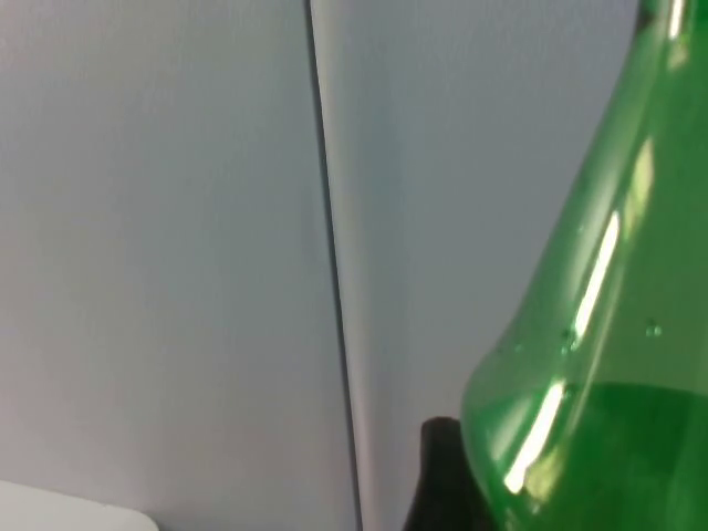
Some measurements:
Depth of pixel [334, 314] from the viewer?

Looks like 0.292 metres.

How far off is pixel [382, 372] from whoever took this picture?

The depth is 0.290 metres.

How far is pixel [435, 382] from where the picture was taken?

Roughly 0.280 metres.

